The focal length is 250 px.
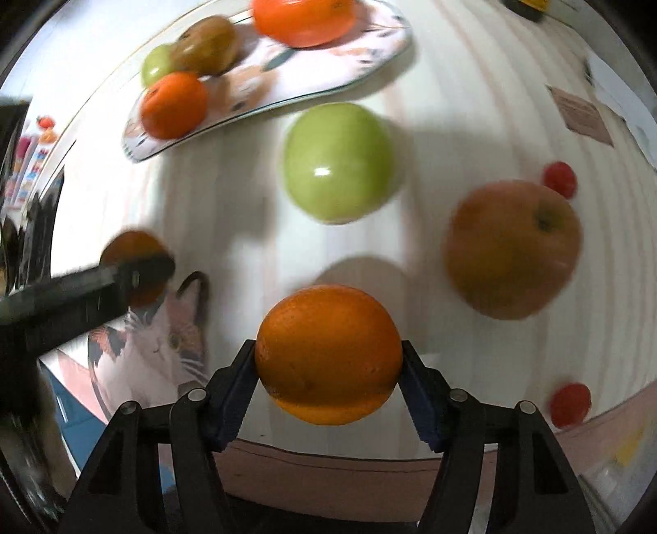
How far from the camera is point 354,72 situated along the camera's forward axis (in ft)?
0.409

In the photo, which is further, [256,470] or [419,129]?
[256,470]

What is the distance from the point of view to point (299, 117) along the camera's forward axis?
104 millimetres

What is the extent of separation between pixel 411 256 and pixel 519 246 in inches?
2.43

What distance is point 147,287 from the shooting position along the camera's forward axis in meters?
0.112

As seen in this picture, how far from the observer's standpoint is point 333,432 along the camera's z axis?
138mm

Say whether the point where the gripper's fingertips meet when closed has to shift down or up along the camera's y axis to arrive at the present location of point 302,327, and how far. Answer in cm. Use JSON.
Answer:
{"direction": "up", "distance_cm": 1.9}

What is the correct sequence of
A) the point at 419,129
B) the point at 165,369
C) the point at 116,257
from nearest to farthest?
the point at 116,257, the point at 419,129, the point at 165,369

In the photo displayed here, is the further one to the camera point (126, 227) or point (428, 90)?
point (126, 227)

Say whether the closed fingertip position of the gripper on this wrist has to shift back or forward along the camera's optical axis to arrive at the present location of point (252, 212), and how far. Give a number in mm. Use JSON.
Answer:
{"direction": "forward", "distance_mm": 24}

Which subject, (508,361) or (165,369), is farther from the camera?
(165,369)

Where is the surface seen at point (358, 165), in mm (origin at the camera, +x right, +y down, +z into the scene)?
(13, -48, 99)

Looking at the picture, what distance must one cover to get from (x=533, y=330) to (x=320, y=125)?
0.522 feet

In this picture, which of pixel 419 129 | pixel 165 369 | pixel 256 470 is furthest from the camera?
pixel 165 369

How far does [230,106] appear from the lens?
0.153 m

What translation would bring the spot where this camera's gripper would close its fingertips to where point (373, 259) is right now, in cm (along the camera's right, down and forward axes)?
(2.4, -4.7, 0.6)

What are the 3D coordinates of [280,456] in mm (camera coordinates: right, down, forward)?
(-34, 127, 147)

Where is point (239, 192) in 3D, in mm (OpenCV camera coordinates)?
(-59, -59, 157)

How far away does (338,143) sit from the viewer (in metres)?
0.095

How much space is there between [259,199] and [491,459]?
236mm

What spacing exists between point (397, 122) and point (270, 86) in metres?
0.099

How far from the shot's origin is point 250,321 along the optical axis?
0.153 m

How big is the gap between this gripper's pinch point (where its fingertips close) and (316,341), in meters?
0.047

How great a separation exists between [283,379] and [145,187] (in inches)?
8.79

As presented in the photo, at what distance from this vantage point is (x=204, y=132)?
15.1 centimetres

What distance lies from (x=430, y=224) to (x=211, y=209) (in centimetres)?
14.4

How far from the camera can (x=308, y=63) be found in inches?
5.52
